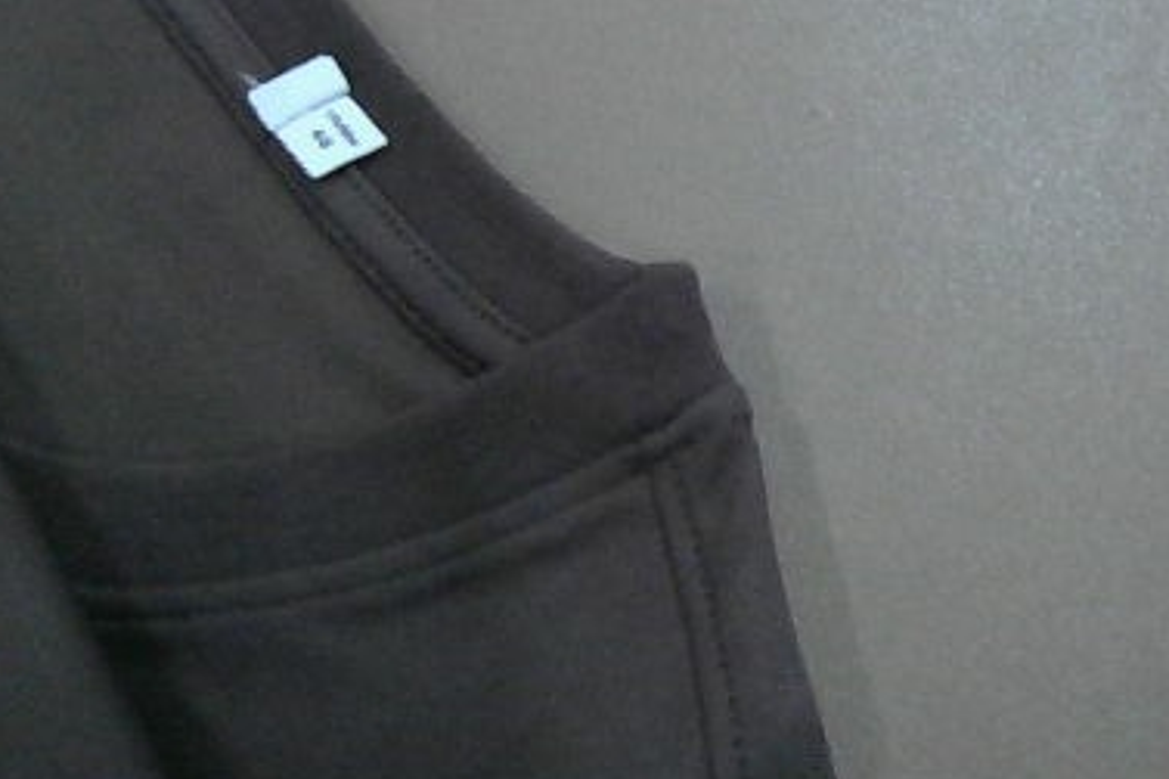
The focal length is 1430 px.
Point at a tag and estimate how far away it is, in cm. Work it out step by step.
Pixel: (305, 107)
Edge pixels: (281, 141), (349, 97)
Apparent size = √((349 − 281)² + (141 − 97)²) = 81 px
Real size ≈ 1.1 cm
Distance = focal length × real size ÷ apparent size = 1430 × 1.1 ÷ 81 = 19.4 cm
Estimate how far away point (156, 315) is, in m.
0.197
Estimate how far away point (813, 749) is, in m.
0.167
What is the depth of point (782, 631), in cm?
17.3
